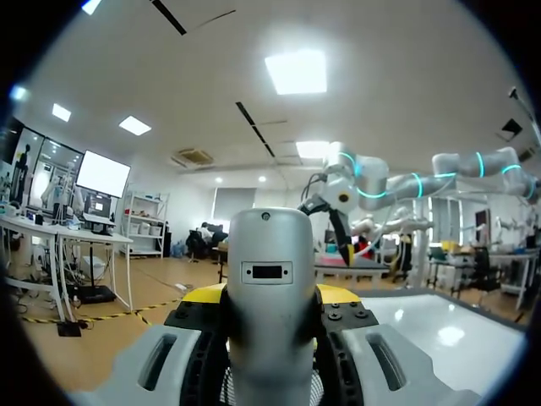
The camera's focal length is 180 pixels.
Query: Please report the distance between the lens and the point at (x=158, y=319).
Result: around 123 cm
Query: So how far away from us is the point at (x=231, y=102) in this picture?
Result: around 209 cm
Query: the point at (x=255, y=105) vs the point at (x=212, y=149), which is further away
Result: the point at (x=212, y=149)
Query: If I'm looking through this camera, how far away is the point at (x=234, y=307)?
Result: around 8 cm
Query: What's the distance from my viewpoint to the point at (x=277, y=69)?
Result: around 143 cm
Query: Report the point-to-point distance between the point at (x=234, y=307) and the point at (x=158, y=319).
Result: around 190 cm
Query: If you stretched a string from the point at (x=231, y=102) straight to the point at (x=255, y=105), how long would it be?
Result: around 34 cm
